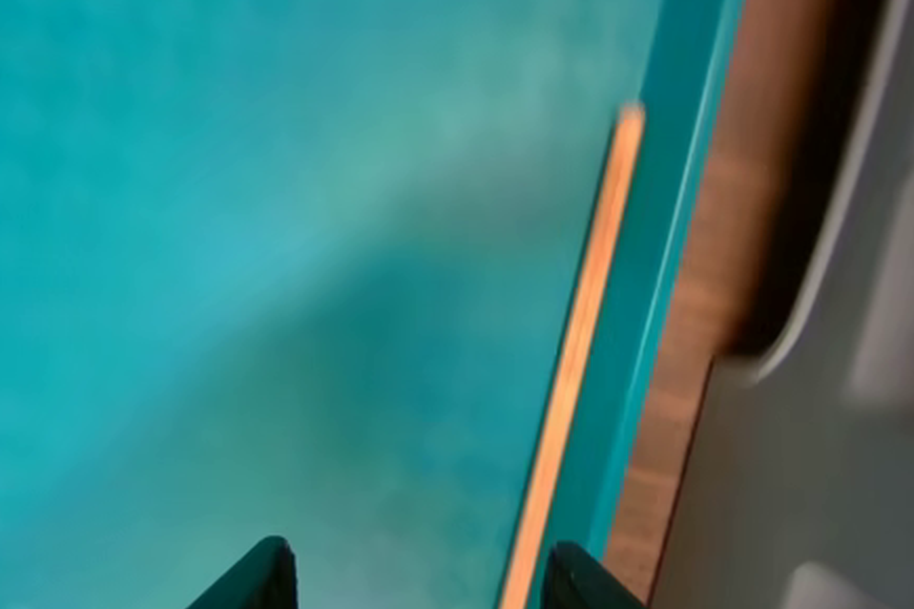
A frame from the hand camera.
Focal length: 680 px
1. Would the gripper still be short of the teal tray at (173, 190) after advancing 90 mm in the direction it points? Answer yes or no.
Yes.
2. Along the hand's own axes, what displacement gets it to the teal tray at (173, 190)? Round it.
0.07 m to the left, 0.03 m up, 0.11 m forward.
